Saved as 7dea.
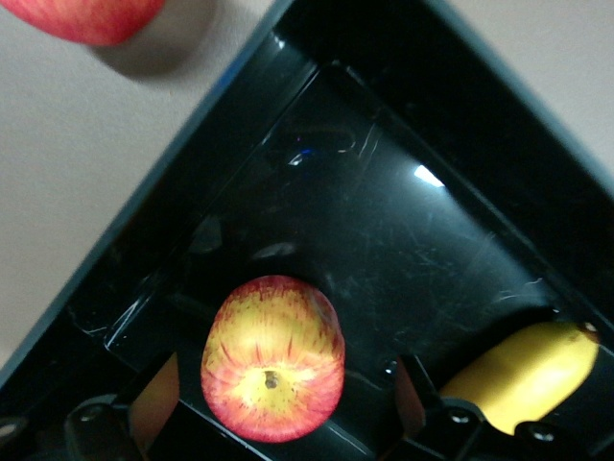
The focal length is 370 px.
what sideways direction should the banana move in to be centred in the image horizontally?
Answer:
Left
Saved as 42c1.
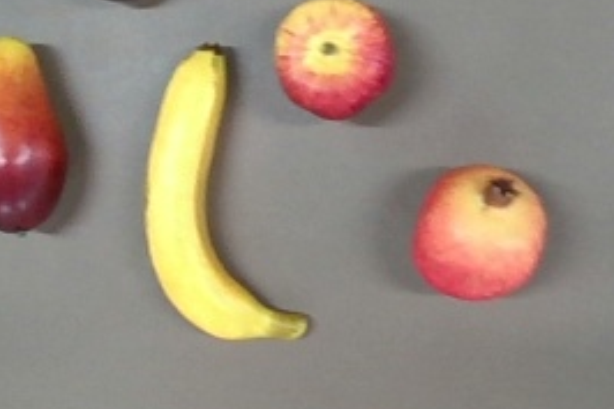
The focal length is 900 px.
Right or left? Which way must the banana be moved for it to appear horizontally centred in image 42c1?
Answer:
Right
